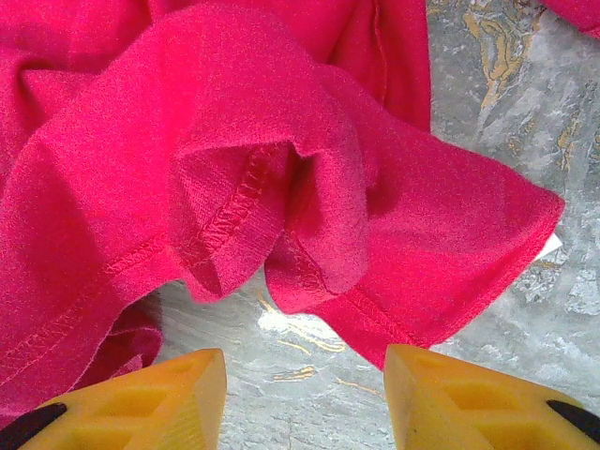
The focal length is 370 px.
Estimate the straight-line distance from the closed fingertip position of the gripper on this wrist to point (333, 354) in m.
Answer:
0.09

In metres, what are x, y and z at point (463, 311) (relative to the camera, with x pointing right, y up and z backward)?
(0.066, -0.035, -0.148)

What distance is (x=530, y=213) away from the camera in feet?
0.41

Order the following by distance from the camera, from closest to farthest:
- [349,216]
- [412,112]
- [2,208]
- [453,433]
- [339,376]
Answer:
1. [453,433]
2. [349,216]
3. [2,208]
4. [412,112]
5. [339,376]

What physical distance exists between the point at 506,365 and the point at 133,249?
16.5cm

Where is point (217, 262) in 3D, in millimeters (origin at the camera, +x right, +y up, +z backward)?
(-22, -9, -94)

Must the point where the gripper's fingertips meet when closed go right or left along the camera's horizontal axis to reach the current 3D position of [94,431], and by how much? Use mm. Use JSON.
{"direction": "left", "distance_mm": 35}

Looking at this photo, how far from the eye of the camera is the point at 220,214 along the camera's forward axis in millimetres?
90

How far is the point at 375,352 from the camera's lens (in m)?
0.16

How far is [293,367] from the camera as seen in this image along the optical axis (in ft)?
0.62

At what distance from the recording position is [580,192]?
14.1 cm

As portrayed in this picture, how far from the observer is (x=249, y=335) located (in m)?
0.19

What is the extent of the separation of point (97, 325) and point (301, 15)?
0.14 meters

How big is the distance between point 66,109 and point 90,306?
0.07 m

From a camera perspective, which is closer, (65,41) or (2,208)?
(2,208)

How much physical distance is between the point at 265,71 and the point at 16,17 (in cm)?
16.8

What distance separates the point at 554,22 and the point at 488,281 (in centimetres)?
9.7

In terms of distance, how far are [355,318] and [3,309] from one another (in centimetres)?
12.2

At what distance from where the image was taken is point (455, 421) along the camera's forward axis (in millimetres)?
58

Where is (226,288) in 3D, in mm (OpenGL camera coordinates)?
(-20, -17, -100)

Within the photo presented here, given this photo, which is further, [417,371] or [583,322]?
[583,322]

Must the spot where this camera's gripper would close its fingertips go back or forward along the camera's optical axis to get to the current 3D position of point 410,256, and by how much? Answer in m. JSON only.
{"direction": "forward", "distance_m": 0.045}

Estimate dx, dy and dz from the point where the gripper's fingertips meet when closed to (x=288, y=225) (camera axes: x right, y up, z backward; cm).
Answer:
(-0.4, 3.5, -0.3)

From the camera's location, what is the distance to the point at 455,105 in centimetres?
14.4

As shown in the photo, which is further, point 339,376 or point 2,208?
point 339,376

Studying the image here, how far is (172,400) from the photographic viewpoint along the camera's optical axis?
0.07 m

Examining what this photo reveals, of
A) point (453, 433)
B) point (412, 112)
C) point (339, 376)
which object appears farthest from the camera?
point (339, 376)
